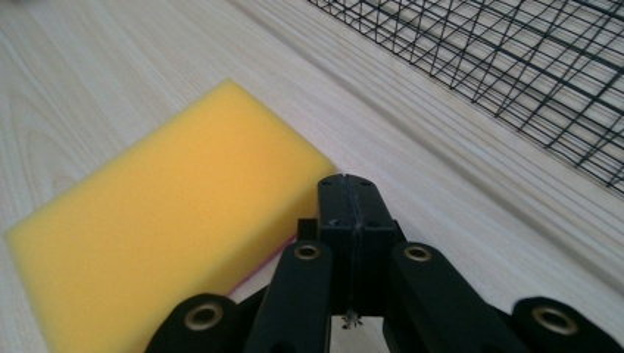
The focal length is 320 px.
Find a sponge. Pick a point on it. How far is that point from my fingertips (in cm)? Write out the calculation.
Where the fingertips would meet: pixel (336, 194), depth ≈ 11.2 cm
Sponge: pixel (168, 221), depth ≈ 11.3 cm
Ahead = object depth - fingertip depth = 11.3 - 11.2 = 0.1 cm
Right of the fingertips ≈ -6.0 cm
Down from the fingertips ≈ 1.0 cm
Straight-line distance = sqrt(ahead^2 + right^2 + down^2) = sqrt(0.1^2 + (-6.0)^2 + 1.0^2) = 6.1 cm
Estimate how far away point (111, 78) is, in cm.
20.0
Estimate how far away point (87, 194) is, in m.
0.122
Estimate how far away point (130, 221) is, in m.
0.115
